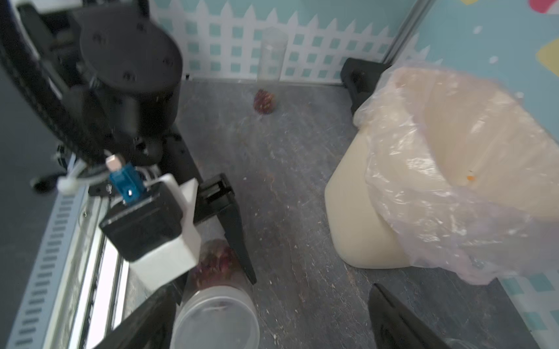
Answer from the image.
- more distant of the point at (x=161, y=2) / the point at (x=123, y=287): the point at (x=161, y=2)
- the point at (x=373, y=8) depth estimate: 64 cm
- camera-to-point at (x=313, y=134) distance: 59 cm
- the point at (x=335, y=140) camera distance: 59 cm
